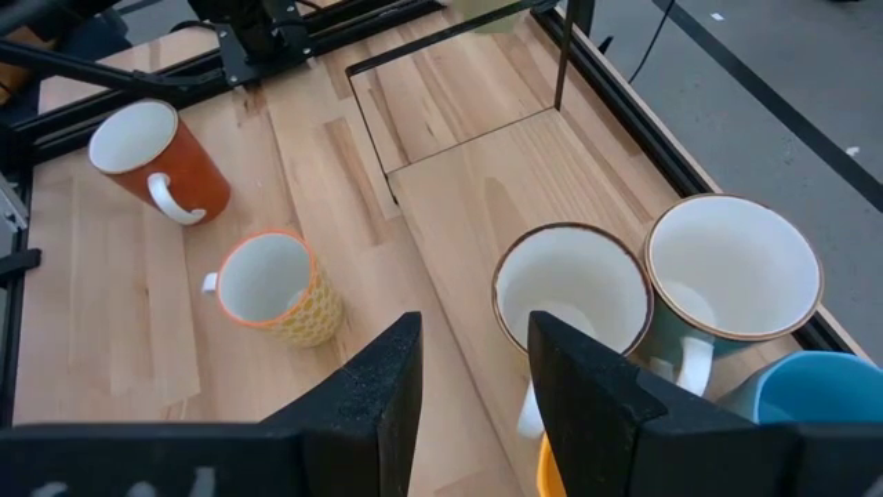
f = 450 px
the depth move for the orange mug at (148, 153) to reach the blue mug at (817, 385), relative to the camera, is closer
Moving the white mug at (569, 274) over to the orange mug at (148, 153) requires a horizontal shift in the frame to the left.
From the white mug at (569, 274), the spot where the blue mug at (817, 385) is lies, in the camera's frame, 155 mm to the right, 70 mm down and 2 mm back.
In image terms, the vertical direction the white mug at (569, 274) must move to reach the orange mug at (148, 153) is up.
